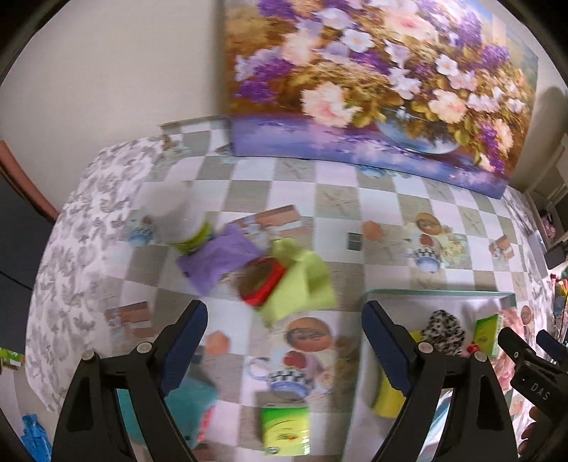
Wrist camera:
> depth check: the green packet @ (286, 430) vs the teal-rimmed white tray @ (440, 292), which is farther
The teal-rimmed white tray
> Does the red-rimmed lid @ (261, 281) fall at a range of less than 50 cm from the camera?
Yes
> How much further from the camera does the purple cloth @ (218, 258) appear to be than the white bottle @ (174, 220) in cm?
4.5 cm
